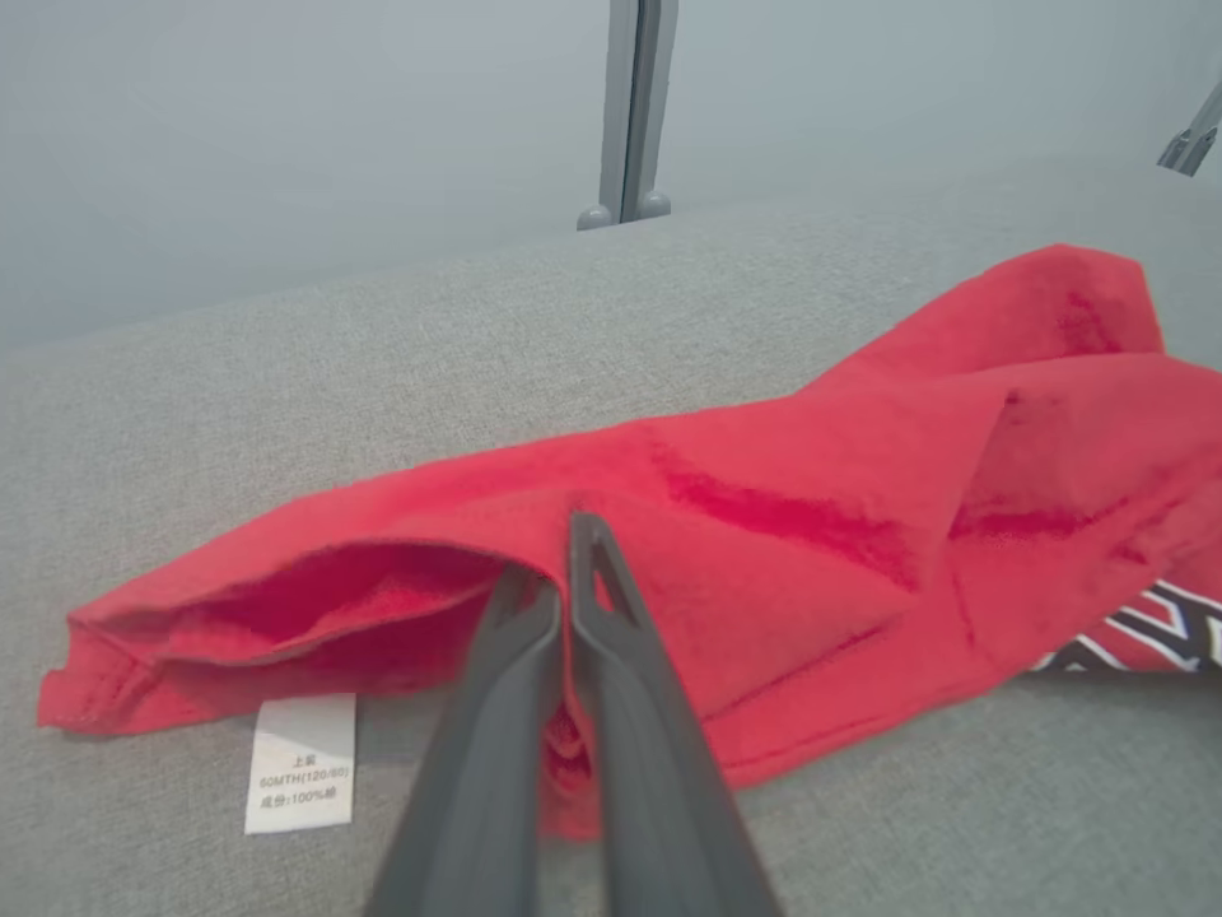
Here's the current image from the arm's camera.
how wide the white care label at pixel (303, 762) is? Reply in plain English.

Something like 2.7cm.

